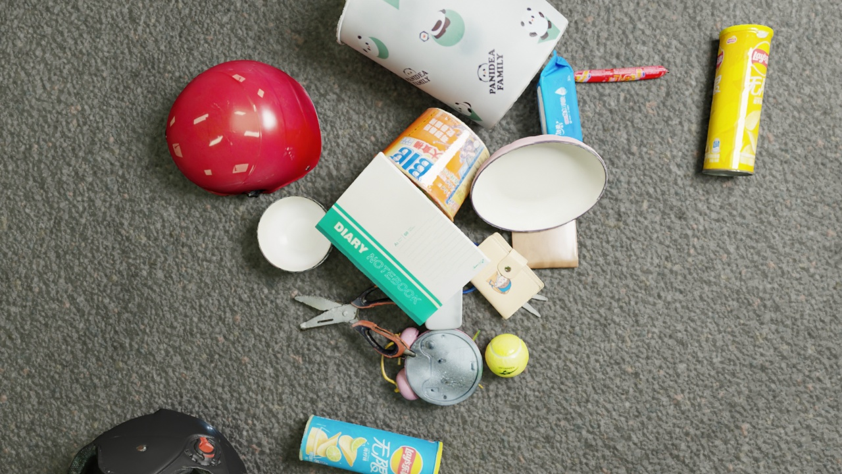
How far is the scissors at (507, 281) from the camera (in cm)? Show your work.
Edges: (477, 246), (527, 302)
True span across the line of sight ≈ 11.7 cm
Apparent span = √((527 - 477)² + (302 - 246)²) = 75 px
Focal length ≈ 600 px
Depth = focal length × true span / apparent span = 600 × 11.7 / 75 = 93.6 cm
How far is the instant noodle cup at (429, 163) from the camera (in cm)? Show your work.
Edges: (402, 132), (468, 195)
True span across the line of sight ≈ 13.4 cm
Apparent span = √((468 - 402)² + (195 - 132)²) = 91 px
Depth = focal length × true span / apparent span = 600 × 13.4 / 91 = 88.4 cm
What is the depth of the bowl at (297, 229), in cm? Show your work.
Edges: (294, 196), (294, 272)
True span across the line of sight ≈ 11.8 cm
Apparent span = 272 - 196 = 76 px
Depth = focal length × true span / apparent span = 600 × 11.8 / 76 = 93.2 cm
